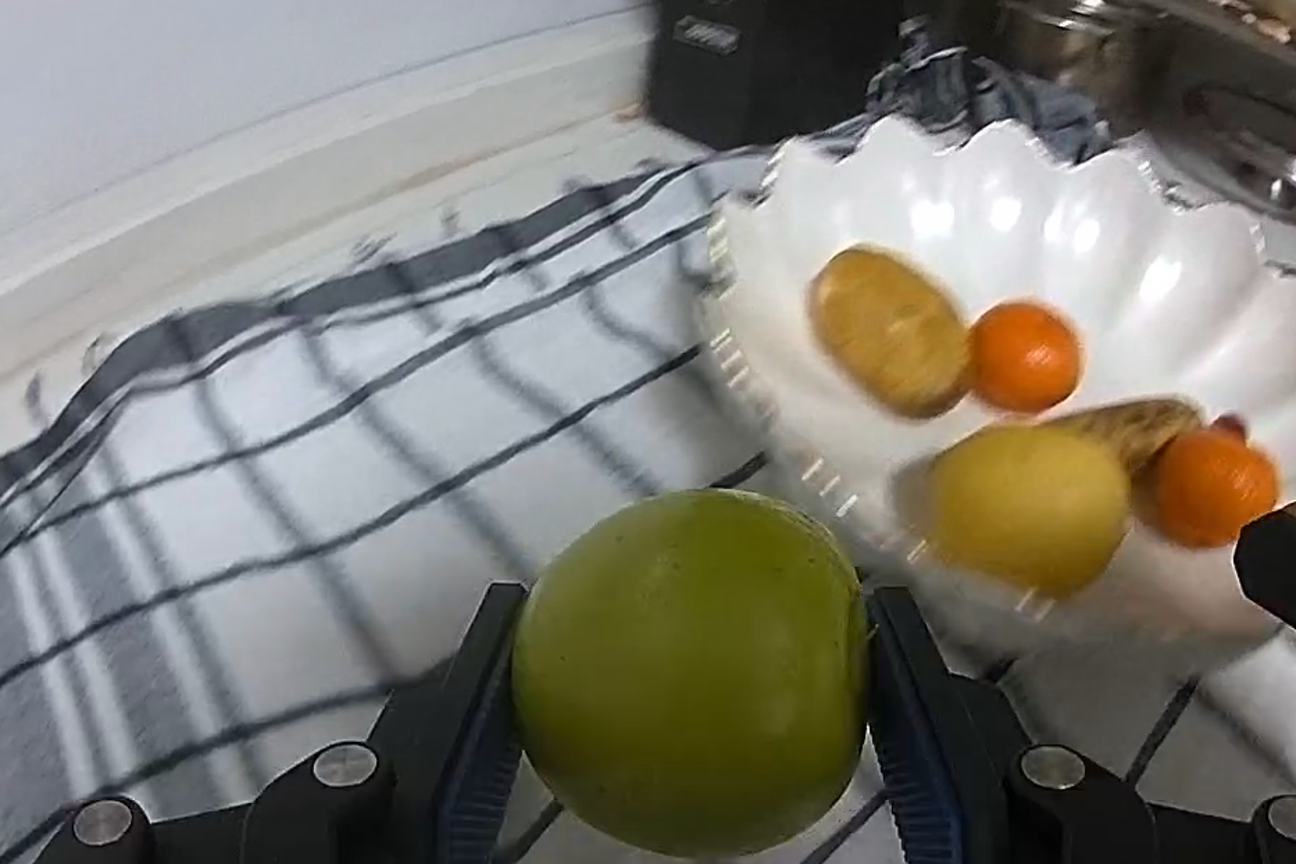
**Moving the green apple and the black knife block at pixel (773, 43) only sideways so that one eclipses the other as seen from the camera, which does the eclipsing, the black knife block at pixel (773, 43) or the green apple?**
the green apple

**To get the white scalloped bowl at pixel (1174, 300) centred in the shot as soon as possible, should the camera turn left or right?**
right

**If the lens is focused on the black knife block at pixel (773, 43), should I tell the photographer to turn the focus nearer or farther to sharpen the green apple?**
nearer

